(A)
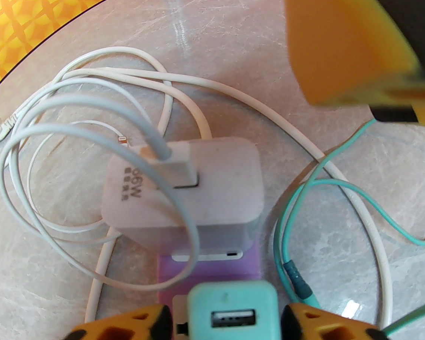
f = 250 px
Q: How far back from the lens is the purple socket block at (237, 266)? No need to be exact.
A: 107 mm.
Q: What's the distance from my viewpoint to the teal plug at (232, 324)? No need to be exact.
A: 59 mm.
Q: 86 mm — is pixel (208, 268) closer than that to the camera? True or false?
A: False.
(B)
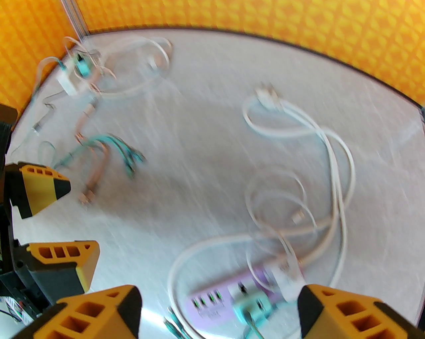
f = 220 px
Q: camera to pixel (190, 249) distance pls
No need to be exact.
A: 304 mm.
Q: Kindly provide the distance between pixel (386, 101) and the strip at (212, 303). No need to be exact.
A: 570 mm.
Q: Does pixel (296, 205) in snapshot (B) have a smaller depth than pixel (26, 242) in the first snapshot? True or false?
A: False.
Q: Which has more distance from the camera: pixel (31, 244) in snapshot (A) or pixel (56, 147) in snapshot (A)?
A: Pixel (56, 147) in snapshot (A).
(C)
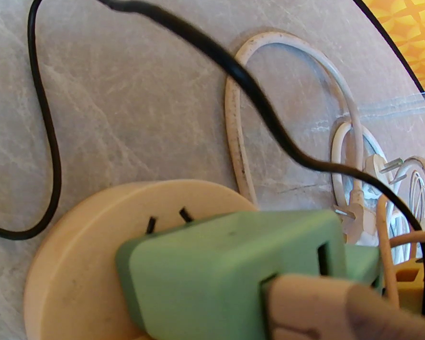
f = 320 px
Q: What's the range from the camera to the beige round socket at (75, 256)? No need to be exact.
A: 75 mm.
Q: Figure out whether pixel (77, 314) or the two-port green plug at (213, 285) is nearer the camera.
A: The two-port green plug at (213, 285).
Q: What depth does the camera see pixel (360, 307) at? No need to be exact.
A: 41 mm.
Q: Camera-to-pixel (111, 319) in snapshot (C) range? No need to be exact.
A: 79 mm.
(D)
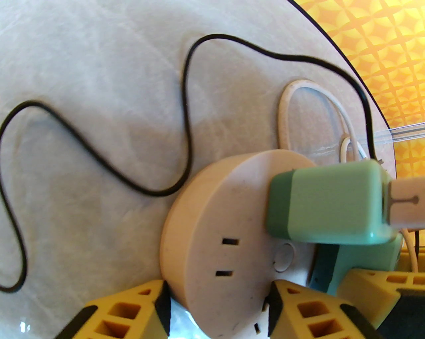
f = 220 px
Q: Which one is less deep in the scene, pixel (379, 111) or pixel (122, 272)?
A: Pixel (122, 272).
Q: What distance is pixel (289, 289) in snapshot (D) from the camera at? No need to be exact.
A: 77 mm.
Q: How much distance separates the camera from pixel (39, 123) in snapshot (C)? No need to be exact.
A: 97 mm.
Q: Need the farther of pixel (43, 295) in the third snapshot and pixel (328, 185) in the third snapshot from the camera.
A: Pixel (328, 185) in the third snapshot.
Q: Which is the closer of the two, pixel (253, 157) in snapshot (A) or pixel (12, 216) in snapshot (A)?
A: Pixel (253, 157) in snapshot (A).
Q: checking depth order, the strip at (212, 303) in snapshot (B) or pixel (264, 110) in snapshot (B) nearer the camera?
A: The strip at (212, 303) in snapshot (B).
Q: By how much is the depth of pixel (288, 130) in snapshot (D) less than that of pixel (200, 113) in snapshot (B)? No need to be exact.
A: 229 mm.
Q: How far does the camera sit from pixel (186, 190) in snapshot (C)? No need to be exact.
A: 98 mm.
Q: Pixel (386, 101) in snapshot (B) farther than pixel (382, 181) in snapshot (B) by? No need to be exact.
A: 66 mm.
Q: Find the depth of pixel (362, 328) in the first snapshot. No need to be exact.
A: 56 mm.
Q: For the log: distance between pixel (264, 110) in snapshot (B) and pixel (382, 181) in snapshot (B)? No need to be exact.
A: 265 mm.
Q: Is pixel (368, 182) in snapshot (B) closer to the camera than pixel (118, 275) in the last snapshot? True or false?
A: False.
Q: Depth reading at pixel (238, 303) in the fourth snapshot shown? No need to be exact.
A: 83 mm.
